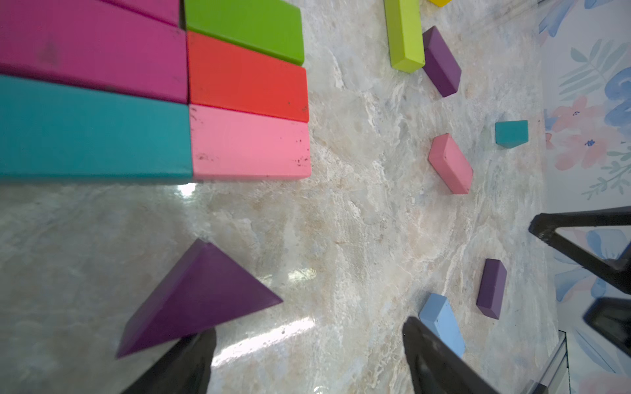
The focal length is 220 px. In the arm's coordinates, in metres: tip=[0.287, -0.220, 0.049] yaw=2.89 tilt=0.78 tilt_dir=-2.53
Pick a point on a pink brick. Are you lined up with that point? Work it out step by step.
Pink brick: pixel (448, 160)
Going straight down, the gripper lands at: (276, 300)
Error right in the image ≈ 0.169 m
Error up in the image ≈ 0.096 m
Image right, in the arm's axes = (cos(yaw), sin(yaw)) = (cos(2.89), sin(2.89)) = (-0.969, 0.249)
Image up, in the arm's axes = (-sin(yaw), cos(yaw)) = (-0.249, -0.969)
Move = error right × image right + error up × image up = 0.169 × (-0.969, 0.249) + 0.096 × (-0.249, -0.969) = (-0.188, -0.051) m
Goal = tip + move = (0.287, -0.220) + (-0.188, -0.051) = (0.099, -0.271) m
Distance to move = √((-0.188)² + (-0.051)²) = 0.195 m
Lined up (within 0.02 m)? 0.195 ≥ 0.02, so no
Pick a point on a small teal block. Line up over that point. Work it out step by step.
Small teal block: pixel (71, 132)
Going straight down, the gripper lands at: (276, 300)
Error right in the image ≈ -0.082 m
Error up in the image ≈ 0.071 m
Image right, in the arm's axes = (cos(yaw), sin(yaw)) = (cos(2.89), sin(2.89)) = (-0.969, 0.249)
Image up, in the arm's axes = (-sin(yaw), cos(yaw)) = (-0.249, -0.969)
Move = error right × image right + error up × image up = -0.082 × (-0.969, 0.249) + 0.071 × (-0.249, -0.969) = (0.062, -0.089) m
Goal = tip + move = (0.287, -0.220) + (0.062, -0.089) = (0.349, -0.309) m
Distance to move = √(0.062² + (-0.089)²) = 0.108 m
Already lined up (within 0.02 m)? 0.108 ≥ 0.02, so no
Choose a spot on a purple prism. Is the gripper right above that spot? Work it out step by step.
Purple prism: pixel (441, 67)
Going straight down, the gripper lands at: (276, 300)
Error right in the image ≈ 0.164 m
Error up in the image ≈ 0.182 m
Image right, in the arm's axes = (cos(yaw), sin(yaw)) = (cos(2.89), sin(2.89)) = (-0.969, 0.249)
Image up, in the arm's axes = (-sin(yaw), cos(yaw)) = (-0.249, -0.969)
Move = error right × image right + error up × image up = 0.164 × (-0.969, 0.249) + 0.182 × (-0.249, -0.969) = (-0.204, -0.136) m
Goal = tip + move = (0.287, -0.220) + (-0.204, -0.136) = (0.083, -0.356) m
Distance to move = √((-0.204)² + (-0.136)²) = 0.245 m
Lined up (within 0.02 m)? 0.245 ≥ 0.02, so no
